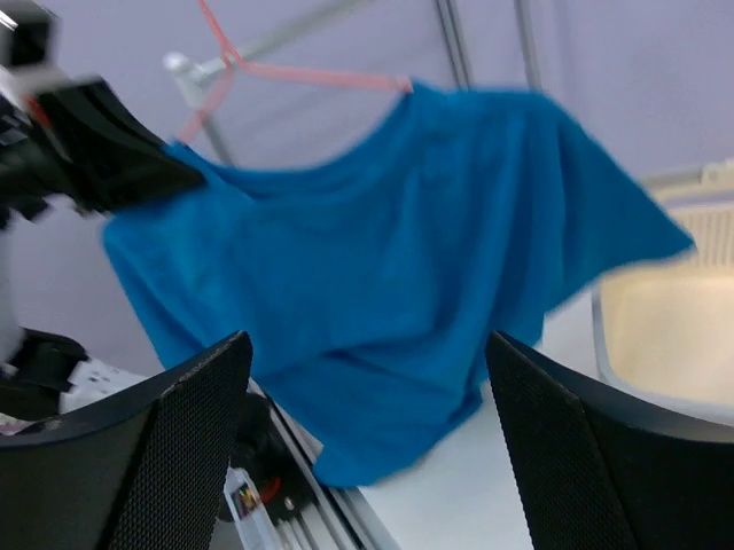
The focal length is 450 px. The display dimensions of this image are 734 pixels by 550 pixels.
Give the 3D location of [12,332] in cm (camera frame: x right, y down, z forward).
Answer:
(-40.1, 5.9, 49.5)

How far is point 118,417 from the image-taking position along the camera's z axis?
0.078 m

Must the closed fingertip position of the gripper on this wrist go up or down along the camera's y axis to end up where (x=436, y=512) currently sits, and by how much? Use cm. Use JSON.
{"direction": "down", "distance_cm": 27.4}

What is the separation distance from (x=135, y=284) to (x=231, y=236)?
0.350ft

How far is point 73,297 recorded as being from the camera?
74.4 centimetres

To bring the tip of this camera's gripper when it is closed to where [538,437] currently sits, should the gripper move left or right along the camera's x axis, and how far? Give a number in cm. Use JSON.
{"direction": "right", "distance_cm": 4.0}

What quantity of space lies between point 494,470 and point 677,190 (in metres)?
0.446

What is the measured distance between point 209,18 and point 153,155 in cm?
47.2

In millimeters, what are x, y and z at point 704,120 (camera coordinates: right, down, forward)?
(480, -229, 640)

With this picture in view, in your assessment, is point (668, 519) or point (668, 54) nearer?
point (668, 519)

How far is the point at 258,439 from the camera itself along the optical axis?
626mm

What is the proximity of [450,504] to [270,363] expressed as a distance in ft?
1.029

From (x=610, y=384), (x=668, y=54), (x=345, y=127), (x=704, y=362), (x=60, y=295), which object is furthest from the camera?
(x=345, y=127)

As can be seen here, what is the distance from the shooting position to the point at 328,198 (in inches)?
14.02

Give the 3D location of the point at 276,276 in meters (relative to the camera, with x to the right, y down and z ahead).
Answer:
(-0.083, -0.003, 0.393)

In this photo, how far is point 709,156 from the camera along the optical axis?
0.666 meters

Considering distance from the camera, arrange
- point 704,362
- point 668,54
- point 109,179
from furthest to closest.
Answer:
1. point 668,54
2. point 704,362
3. point 109,179

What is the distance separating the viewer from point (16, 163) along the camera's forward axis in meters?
0.355

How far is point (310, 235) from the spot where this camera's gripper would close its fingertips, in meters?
0.237

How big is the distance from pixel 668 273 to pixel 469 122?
530 millimetres

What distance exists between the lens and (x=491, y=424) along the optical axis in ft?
2.049

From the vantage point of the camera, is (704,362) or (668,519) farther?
(704,362)

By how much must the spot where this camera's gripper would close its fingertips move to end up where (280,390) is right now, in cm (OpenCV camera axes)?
(-9.3, 9.5, 31.6)

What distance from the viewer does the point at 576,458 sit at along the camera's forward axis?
0.083 metres

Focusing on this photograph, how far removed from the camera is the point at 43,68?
340 millimetres

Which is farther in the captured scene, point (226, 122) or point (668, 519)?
point (226, 122)

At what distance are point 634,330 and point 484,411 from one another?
9.78 inches
